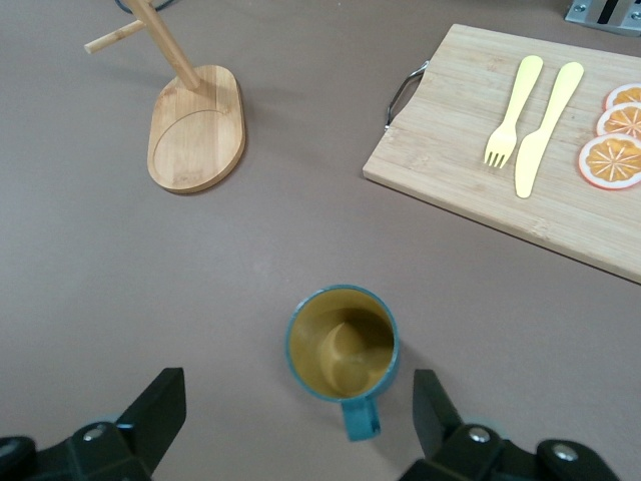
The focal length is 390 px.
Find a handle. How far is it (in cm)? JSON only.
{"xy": [359, 413], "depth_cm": 26.4}
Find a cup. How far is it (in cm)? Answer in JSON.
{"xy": [342, 345], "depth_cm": 36.9}
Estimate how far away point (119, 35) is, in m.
0.45
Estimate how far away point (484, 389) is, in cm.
32.9
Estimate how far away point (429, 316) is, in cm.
36.4
